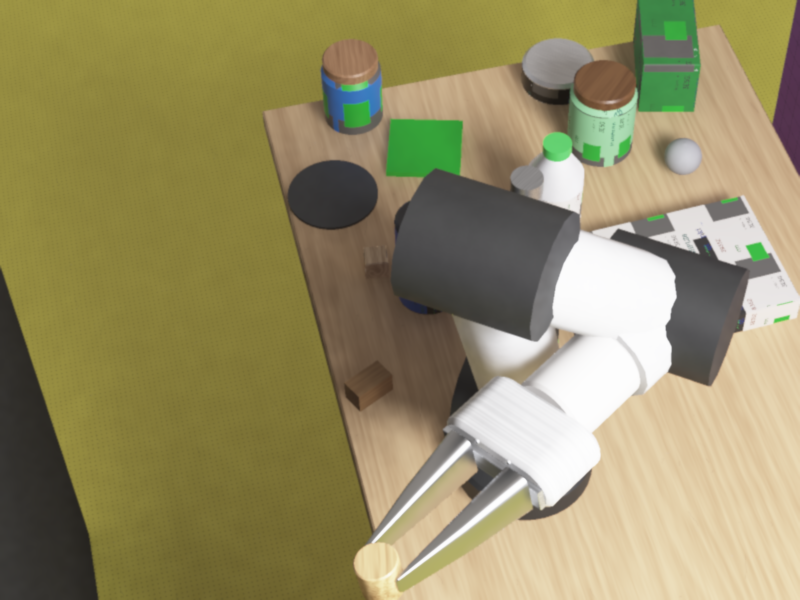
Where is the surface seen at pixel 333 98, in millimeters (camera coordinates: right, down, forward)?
(-76, -229, 1961)

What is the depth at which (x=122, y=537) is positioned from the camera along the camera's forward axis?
104.43 inches

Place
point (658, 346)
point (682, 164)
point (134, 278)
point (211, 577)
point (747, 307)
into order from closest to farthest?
point (658, 346) → point (747, 307) → point (682, 164) → point (211, 577) → point (134, 278)

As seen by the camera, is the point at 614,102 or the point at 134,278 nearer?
the point at 614,102

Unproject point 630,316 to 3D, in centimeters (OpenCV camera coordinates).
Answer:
(18.4, 1.3, 137.5)

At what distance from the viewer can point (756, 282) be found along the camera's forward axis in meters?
1.813

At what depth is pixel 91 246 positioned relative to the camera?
3.022 m

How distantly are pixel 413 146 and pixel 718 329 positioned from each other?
0.672 metres

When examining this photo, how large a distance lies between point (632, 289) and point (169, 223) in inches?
70.45

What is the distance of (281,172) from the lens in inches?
77.69

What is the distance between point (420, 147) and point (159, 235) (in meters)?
1.145

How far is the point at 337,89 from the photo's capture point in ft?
6.383

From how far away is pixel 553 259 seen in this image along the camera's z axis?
1272mm

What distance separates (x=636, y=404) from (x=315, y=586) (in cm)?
96.5

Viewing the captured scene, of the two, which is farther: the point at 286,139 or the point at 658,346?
the point at 286,139

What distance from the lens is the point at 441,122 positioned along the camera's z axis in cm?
200.5

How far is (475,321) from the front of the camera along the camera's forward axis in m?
1.302
